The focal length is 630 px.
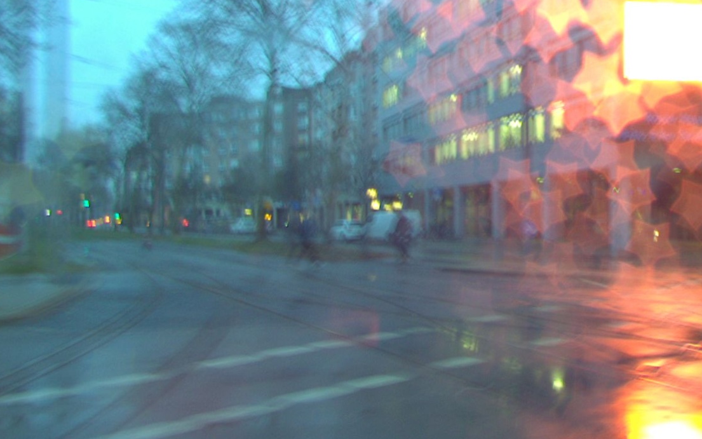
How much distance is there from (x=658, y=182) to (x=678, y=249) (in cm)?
1228

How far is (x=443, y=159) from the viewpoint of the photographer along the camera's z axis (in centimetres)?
4850

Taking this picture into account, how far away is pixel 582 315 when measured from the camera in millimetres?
9271

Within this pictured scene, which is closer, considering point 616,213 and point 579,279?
point 579,279

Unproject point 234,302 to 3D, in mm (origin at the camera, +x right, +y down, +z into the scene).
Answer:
(-2078, 1467, 11989)

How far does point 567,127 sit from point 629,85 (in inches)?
193

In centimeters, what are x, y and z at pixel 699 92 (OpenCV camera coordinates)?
(1617, -569, 2740)

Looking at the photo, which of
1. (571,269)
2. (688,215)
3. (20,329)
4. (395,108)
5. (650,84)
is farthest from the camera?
(395,108)

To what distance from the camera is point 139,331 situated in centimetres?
899

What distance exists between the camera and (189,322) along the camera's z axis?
9.67 meters

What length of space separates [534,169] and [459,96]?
39.2ft

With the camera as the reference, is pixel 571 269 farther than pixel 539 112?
No

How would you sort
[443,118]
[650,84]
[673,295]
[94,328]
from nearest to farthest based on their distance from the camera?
[94,328] < [673,295] < [650,84] < [443,118]

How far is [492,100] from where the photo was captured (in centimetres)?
4023

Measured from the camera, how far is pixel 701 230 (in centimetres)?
3360

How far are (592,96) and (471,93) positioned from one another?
1640cm

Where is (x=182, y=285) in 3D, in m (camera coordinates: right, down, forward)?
(-3.77, 1.45, 15.10)

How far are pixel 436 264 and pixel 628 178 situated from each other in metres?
13.5

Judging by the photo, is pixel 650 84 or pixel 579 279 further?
pixel 650 84

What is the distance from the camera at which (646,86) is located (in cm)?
2793

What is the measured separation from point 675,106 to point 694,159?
271cm

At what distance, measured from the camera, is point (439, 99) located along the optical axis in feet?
160

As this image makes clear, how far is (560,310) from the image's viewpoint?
9.90m
